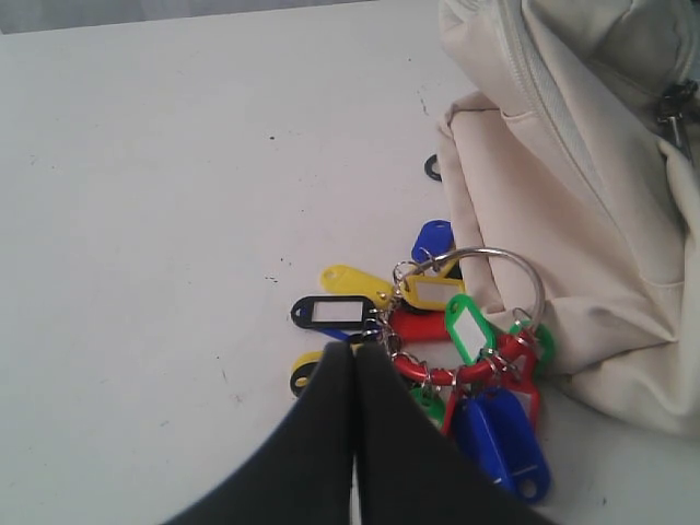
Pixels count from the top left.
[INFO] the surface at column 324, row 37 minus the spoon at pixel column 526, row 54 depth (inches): no spoon in view
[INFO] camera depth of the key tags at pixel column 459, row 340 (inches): 10.6
